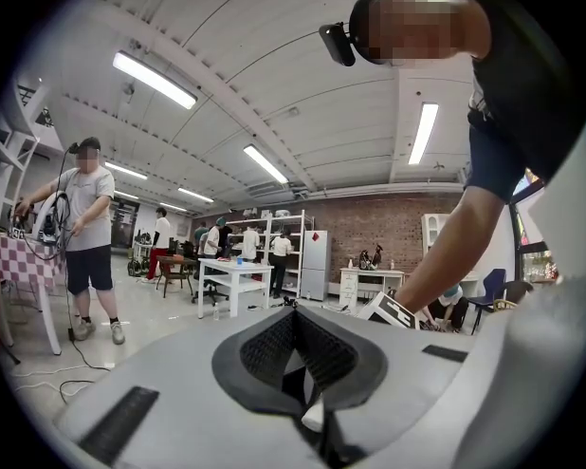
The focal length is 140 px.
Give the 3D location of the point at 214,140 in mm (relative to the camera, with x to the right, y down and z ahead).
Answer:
(-1530, -1842, 2293)

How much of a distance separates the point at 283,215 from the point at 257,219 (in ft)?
2.694

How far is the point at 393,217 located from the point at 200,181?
557.9 centimetres

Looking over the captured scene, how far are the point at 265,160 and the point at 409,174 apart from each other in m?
3.220

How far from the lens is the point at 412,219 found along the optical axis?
2.741 meters

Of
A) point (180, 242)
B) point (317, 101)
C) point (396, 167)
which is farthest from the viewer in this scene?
point (180, 242)

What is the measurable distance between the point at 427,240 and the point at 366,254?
1.360m

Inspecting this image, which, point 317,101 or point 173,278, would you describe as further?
point 173,278

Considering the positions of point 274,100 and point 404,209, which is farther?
point 404,209

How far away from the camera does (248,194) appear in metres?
4.246

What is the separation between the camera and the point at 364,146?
7.274 ft

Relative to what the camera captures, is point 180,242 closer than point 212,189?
No

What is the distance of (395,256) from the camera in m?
2.838

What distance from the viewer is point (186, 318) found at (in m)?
1.461

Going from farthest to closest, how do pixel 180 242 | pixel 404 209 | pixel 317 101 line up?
1. pixel 180 242
2. pixel 404 209
3. pixel 317 101

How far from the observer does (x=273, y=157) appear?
9.279ft

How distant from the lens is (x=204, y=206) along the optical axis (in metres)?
5.778

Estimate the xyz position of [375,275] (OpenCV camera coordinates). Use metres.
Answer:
(1.582, 0.802, 2.489)

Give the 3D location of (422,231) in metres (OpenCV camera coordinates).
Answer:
(2.907, -0.069, 2.566)

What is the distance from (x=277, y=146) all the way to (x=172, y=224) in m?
6.018

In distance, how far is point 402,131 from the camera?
153.8 cm

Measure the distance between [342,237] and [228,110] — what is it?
11.486 feet

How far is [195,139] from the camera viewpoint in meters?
2.203
